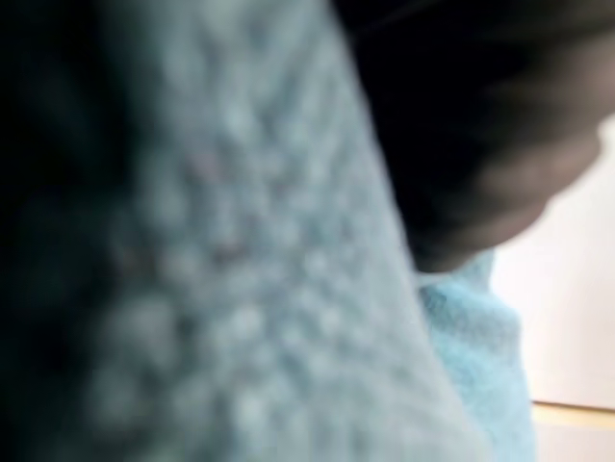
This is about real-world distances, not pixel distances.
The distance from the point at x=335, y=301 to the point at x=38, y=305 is 4 cm.
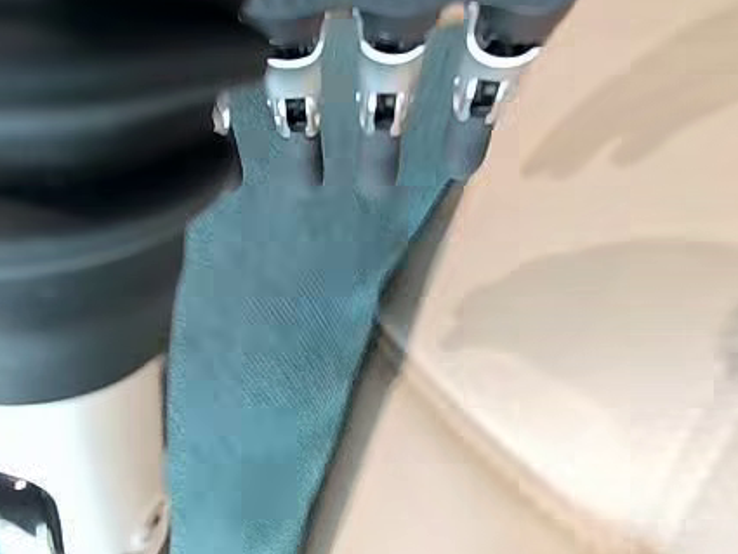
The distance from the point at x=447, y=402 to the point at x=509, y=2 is 19 cm.
